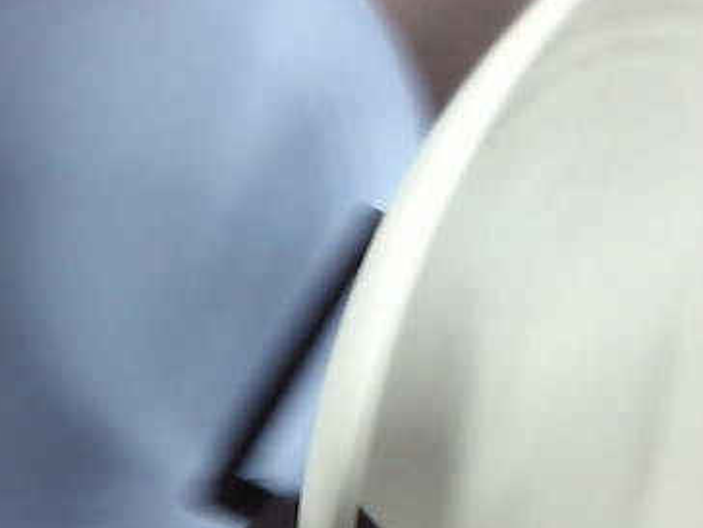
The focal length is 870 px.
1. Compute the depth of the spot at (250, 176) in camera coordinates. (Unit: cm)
It's about 28 cm away.
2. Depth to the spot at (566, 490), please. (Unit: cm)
It's roughly 17 cm from the lens.
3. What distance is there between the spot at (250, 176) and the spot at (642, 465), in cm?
About 15 cm, straight-line.
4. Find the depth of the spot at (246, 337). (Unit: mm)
The depth is 291 mm.
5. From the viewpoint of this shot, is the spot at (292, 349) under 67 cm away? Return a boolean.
True
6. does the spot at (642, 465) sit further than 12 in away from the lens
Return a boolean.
False
